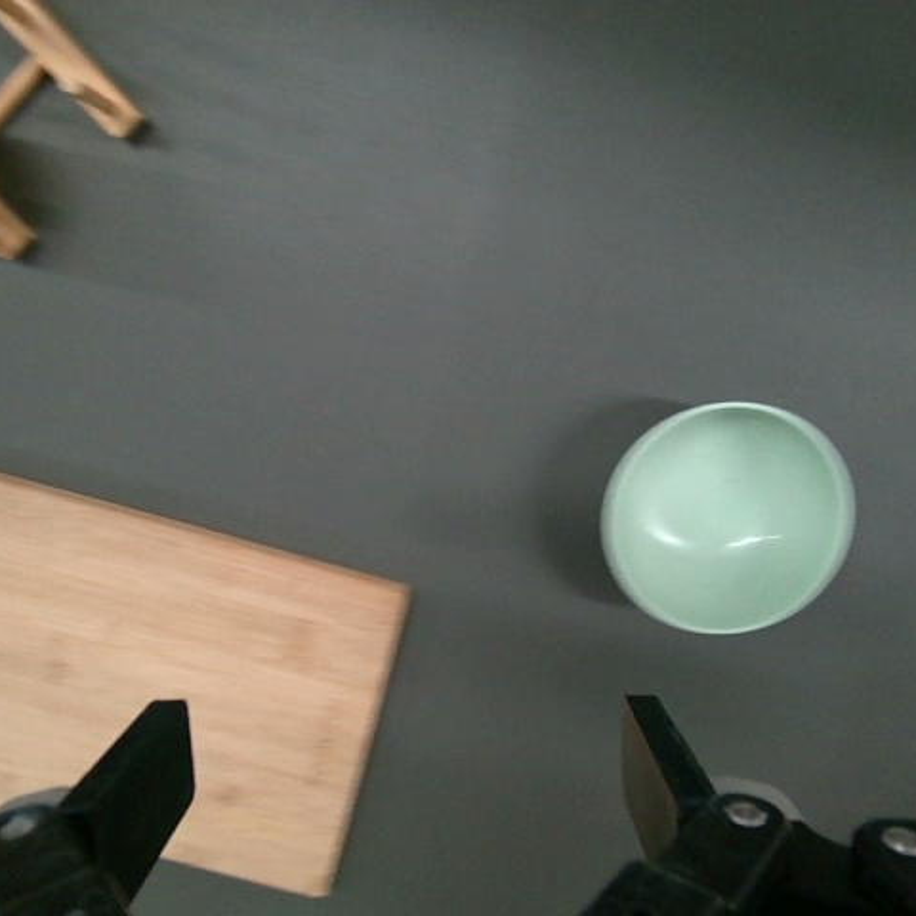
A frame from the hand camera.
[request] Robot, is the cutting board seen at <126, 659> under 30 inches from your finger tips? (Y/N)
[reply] Y
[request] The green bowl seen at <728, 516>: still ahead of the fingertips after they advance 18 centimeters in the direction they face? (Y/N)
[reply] Y
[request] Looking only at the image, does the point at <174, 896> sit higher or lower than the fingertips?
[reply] lower
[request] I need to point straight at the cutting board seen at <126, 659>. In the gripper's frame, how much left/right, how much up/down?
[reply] 20.9 centimeters to the left; 9.4 centimeters down
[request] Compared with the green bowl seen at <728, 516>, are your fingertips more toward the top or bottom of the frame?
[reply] bottom
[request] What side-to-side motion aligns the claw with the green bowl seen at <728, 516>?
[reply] 17.9 centimeters to the right
